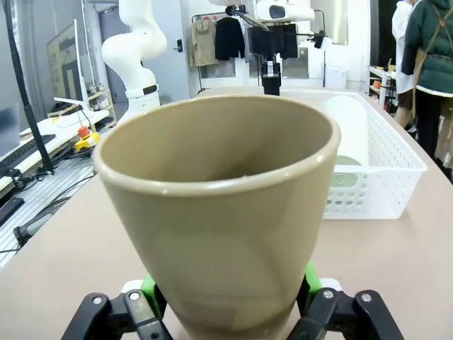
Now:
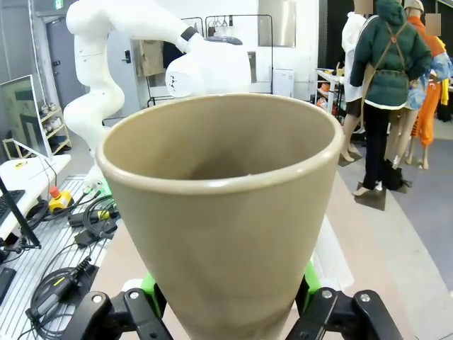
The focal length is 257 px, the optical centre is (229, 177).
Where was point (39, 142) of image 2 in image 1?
[77, 86]
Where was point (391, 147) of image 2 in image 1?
[442, 143]
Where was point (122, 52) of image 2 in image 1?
[173, 42]
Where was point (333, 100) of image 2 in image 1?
[384, 96]
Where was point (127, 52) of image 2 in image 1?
[179, 41]
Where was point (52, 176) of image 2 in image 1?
[86, 124]
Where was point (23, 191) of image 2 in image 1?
[53, 135]
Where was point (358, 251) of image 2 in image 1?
[423, 176]
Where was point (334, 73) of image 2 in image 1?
[386, 69]
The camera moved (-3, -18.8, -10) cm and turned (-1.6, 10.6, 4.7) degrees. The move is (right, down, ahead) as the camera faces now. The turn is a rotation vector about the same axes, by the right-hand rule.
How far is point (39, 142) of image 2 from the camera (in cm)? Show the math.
In image 1: (77, 86)
Lens distortion: too large to triangulate
Depth by eye ~ 82.1 cm
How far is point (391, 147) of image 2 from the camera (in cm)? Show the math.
In image 1: (442, 143)
Lens distortion: too large to triangulate
Depth by eye ~ 198.1 cm
